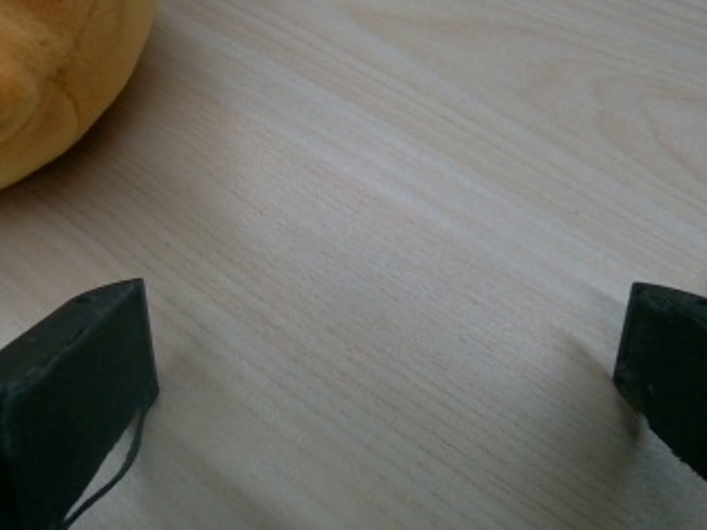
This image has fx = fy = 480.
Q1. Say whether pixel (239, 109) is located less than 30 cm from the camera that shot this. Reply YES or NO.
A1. YES.

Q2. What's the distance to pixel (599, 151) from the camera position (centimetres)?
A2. I'd say 12.7 cm.

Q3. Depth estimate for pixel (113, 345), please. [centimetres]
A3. Pixel (113, 345) sits about 6.8 cm away.

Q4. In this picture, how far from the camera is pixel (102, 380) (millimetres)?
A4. Somewhere near 66 mm.

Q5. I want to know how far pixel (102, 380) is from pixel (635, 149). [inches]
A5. roughly 5.3 in

